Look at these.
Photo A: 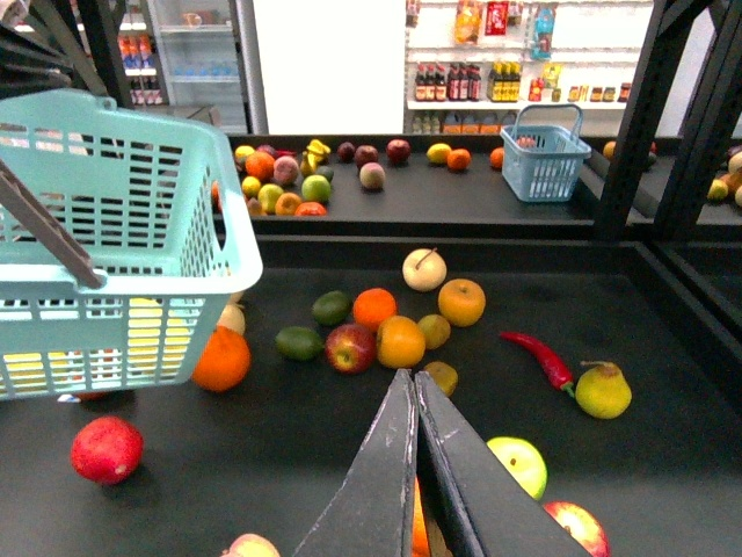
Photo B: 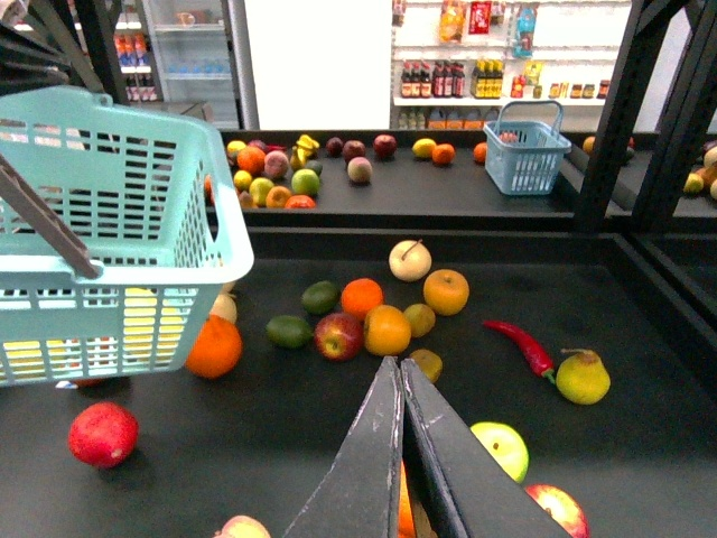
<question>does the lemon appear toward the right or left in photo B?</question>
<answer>right</answer>
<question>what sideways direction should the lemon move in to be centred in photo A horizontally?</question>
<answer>left</answer>
